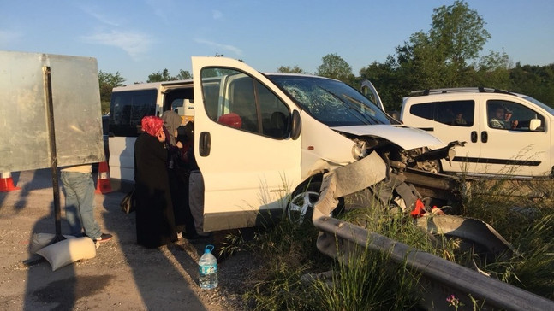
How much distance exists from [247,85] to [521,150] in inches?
232

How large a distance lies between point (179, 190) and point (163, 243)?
75cm

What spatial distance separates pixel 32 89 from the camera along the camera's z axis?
4980mm

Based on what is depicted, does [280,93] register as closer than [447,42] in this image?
Yes

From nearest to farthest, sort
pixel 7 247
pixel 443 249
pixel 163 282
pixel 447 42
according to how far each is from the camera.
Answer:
pixel 443 249, pixel 163 282, pixel 7 247, pixel 447 42

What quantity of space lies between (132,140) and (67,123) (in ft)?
8.98

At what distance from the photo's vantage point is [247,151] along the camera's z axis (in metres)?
4.81

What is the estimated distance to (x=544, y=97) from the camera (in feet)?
63.6

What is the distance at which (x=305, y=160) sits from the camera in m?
4.95

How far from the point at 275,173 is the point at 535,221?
107 inches

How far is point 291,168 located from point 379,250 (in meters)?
2.04

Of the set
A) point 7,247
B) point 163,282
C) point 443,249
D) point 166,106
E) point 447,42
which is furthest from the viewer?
point 447,42

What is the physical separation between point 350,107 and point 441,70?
20.5m

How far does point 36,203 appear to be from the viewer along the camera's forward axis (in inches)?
334

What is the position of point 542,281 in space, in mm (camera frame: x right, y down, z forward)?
(2029, 966, 3238)

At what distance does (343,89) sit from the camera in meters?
6.21

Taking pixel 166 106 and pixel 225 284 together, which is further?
pixel 166 106

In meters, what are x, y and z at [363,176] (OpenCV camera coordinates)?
(0.92, 0.22, 4.52)

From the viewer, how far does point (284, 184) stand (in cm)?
490

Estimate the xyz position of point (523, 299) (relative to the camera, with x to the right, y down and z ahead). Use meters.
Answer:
(1.24, 0.73, 2.13)

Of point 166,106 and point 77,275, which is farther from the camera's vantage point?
point 166,106

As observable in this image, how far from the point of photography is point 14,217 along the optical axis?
7.36 meters

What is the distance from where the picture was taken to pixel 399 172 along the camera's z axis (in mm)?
5145
